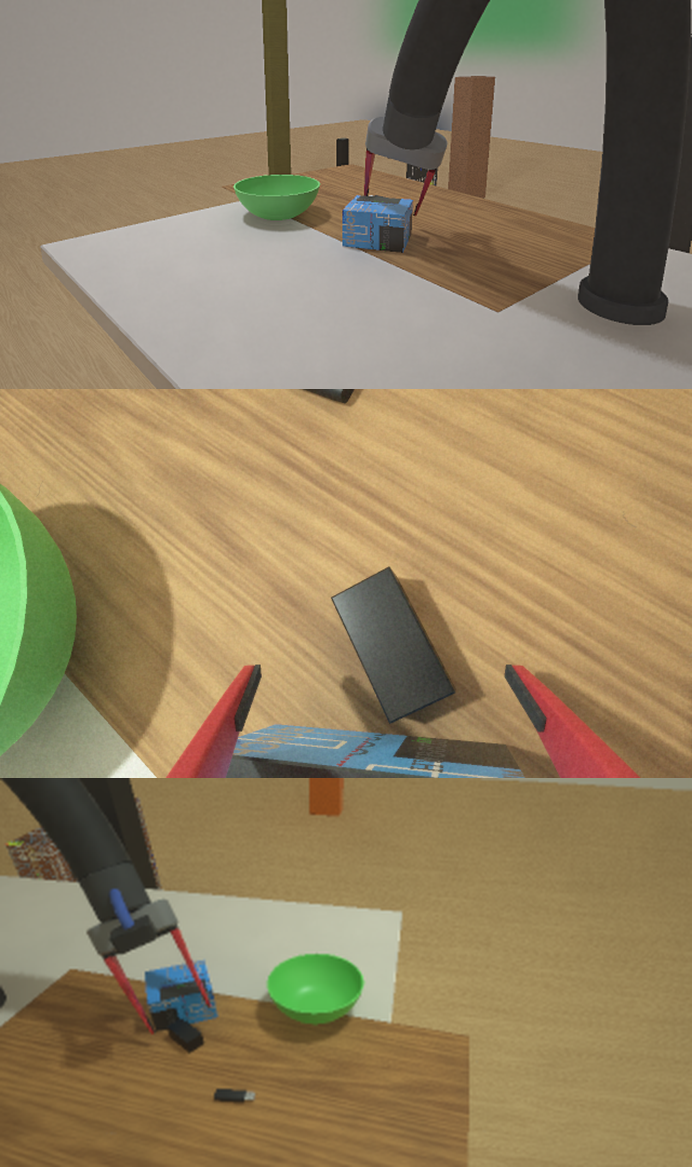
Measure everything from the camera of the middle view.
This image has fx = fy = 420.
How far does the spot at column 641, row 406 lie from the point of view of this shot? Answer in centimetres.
16 cm
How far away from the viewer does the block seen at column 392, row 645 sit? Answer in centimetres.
15 cm
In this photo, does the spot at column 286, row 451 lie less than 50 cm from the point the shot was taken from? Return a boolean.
true
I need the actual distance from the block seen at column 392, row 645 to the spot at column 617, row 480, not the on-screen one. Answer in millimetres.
108 mm
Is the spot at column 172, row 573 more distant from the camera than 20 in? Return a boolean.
false
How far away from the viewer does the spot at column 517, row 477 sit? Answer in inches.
7 in
